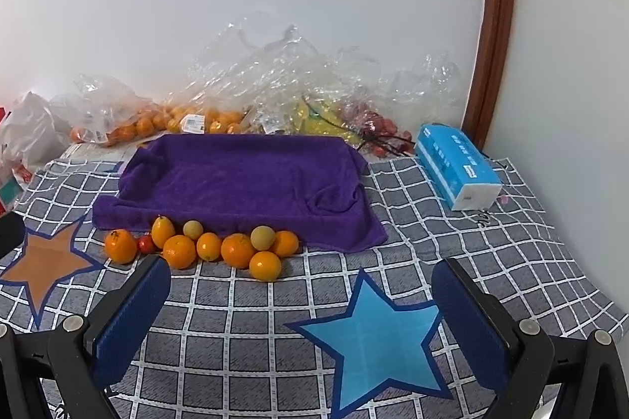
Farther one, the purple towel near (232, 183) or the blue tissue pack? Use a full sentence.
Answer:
In terms of distance to the camera, between the purple towel near (232, 183) and the blue tissue pack the larger belongs to the purple towel.
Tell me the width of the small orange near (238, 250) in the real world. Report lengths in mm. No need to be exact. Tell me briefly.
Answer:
The small orange near (238, 250) has a width of 38 millimetres.
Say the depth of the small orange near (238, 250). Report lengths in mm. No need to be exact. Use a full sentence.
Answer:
Looking through the camera, the small orange near (238, 250) is about 333 millimetres away.
